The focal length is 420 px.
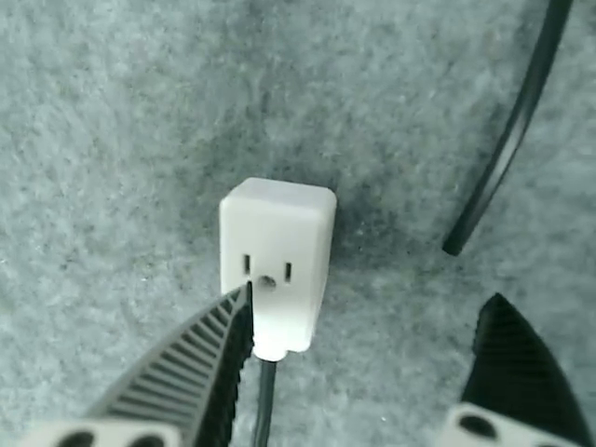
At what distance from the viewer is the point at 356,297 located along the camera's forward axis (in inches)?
5.53

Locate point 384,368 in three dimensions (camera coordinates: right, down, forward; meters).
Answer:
(0.030, 0.049, 0.143)

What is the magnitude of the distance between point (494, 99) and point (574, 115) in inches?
0.83

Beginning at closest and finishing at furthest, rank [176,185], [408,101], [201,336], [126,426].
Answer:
[126,426] < [201,336] < [408,101] < [176,185]

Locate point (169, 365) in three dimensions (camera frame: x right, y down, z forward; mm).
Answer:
(-27, 30, 90)

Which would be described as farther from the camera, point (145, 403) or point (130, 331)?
point (130, 331)

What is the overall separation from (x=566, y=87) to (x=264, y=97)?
0.278ft

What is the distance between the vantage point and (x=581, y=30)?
0.109 metres

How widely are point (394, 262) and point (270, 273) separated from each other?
0.136ft

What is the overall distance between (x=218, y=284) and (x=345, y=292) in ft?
0.151

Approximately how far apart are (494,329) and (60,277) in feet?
0.516

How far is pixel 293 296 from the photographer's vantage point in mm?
121

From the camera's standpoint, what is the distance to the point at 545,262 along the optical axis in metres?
0.123

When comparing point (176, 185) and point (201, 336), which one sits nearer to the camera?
point (201, 336)

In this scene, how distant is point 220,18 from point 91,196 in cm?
8.0

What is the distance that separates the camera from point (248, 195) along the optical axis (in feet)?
0.387

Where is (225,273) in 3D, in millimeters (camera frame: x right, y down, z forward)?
(-21, 14, 125)

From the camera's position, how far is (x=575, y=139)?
11.5 cm

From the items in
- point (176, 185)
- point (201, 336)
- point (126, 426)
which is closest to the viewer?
point (126, 426)

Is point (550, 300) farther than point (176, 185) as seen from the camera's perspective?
No

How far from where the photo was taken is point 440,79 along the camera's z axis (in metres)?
0.120

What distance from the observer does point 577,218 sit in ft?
0.390

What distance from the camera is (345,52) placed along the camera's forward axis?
0.124 meters
